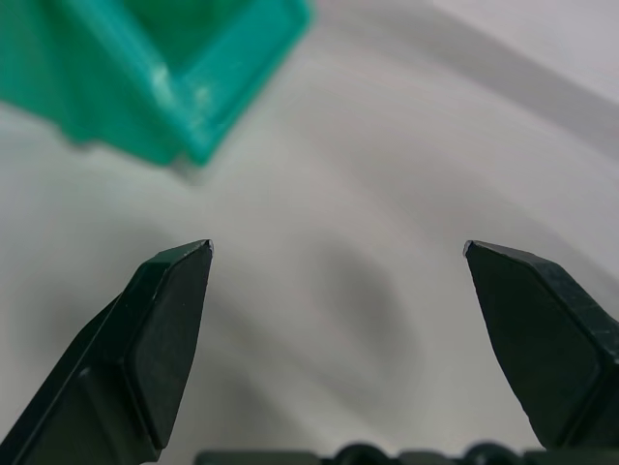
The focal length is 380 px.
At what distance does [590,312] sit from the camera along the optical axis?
2.57 inches

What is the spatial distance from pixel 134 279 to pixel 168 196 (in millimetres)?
86

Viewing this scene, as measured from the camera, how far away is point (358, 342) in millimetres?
132

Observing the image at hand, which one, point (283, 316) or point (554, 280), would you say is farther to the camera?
point (283, 316)

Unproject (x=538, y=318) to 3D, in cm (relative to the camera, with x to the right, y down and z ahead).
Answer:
(4.4, 1.6, 7.2)

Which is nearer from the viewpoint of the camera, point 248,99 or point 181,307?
point 181,307

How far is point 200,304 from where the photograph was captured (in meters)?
0.09

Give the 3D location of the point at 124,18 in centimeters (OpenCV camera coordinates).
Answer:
(-4.9, -5.6, 9.9)

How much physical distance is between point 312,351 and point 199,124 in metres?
0.08

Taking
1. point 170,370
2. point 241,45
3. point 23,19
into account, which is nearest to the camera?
point 170,370

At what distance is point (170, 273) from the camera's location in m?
0.07

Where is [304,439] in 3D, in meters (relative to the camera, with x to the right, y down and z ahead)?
(-0.001, 0.061, 0.112)

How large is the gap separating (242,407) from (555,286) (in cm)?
8.6

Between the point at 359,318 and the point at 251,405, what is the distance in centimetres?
4.8

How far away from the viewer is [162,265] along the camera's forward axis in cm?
7.5

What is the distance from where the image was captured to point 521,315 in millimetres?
77

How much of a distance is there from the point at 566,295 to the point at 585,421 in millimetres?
21

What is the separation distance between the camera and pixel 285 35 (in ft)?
0.55

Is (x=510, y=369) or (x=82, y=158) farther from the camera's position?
(x=82, y=158)

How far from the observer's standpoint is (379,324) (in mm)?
137

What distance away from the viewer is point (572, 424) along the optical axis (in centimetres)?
6.4

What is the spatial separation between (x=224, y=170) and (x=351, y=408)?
4.14 inches

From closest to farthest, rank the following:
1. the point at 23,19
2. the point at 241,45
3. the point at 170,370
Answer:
1. the point at 170,370
2. the point at 23,19
3. the point at 241,45
